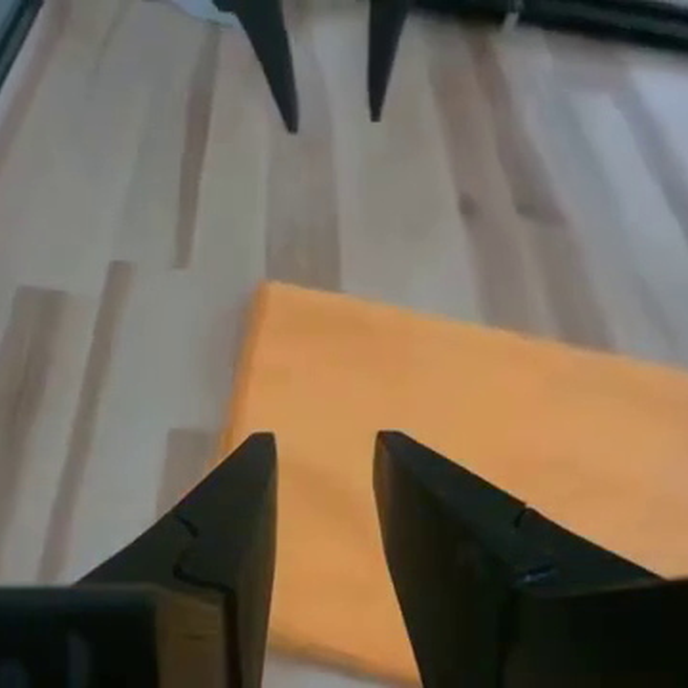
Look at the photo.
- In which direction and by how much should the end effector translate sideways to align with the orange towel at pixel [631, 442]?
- Right: 18.8cm
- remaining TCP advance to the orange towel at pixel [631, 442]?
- 20.2cm
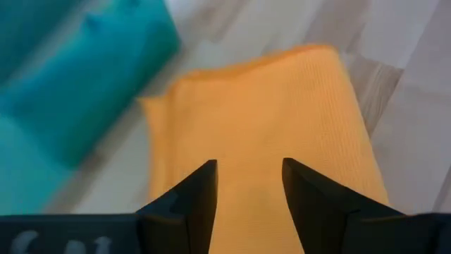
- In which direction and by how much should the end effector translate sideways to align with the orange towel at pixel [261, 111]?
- Right: 1.4cm
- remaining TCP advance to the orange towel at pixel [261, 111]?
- 6.6cm
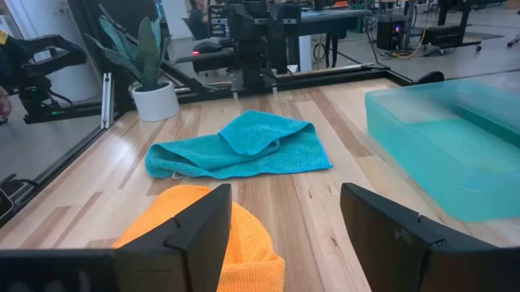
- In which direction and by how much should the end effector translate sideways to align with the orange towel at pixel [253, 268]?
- Left: 1.7cm
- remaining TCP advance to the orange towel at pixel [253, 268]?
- 6.7cm
